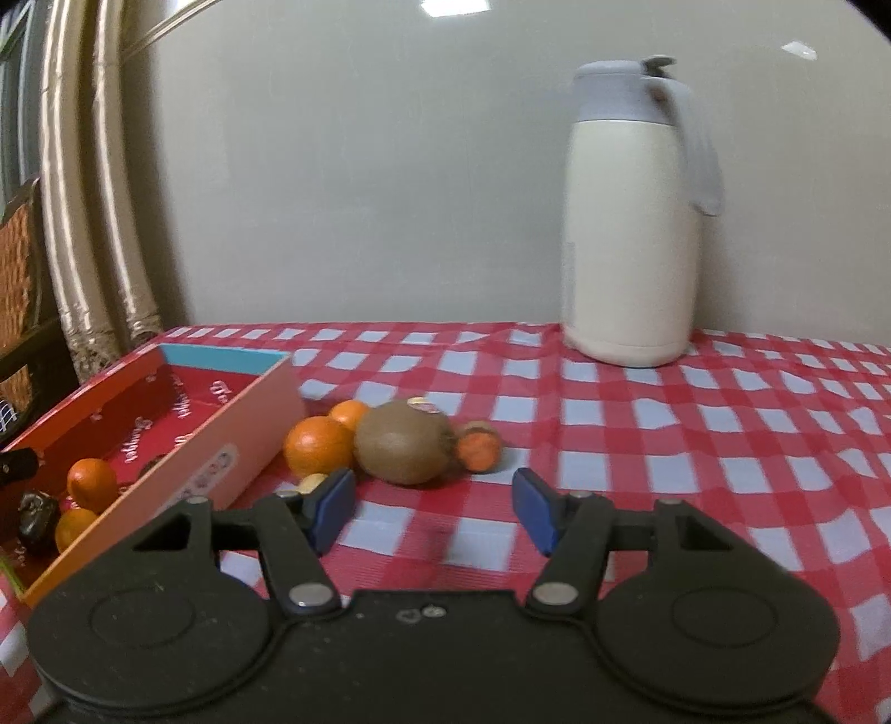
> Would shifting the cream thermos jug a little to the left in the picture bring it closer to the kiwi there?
Yes.
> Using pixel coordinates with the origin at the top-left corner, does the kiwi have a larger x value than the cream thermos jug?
No.
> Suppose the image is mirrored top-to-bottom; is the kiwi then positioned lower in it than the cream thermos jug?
No.
